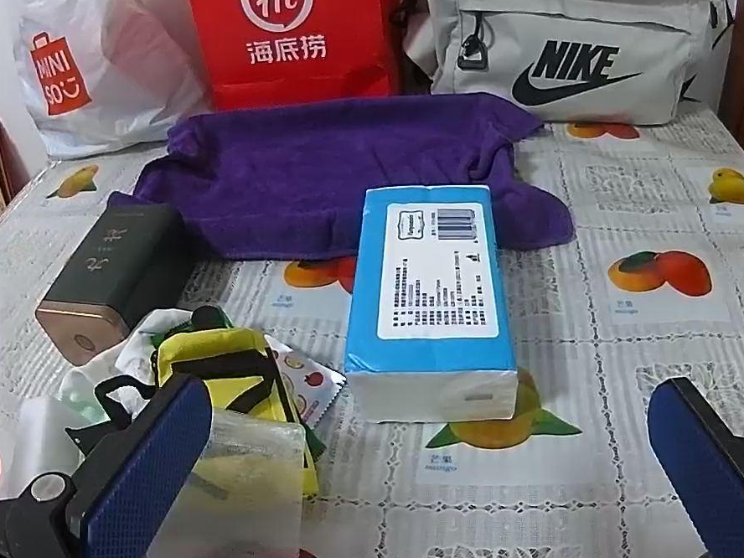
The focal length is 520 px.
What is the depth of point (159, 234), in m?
0.344
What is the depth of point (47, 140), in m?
0.559
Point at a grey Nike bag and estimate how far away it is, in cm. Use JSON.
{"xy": [576, 40], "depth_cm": 50.5}
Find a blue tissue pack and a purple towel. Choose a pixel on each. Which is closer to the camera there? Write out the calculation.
Blue tissue pack: at (426, 335), depth ≈ 26.6 cm
Purple towel: at (273, 180), depth ≈ 48.8 cm
Depths: 26.6 < 48.8
Closer to the camera: blue tissue pack
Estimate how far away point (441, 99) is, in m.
0.542
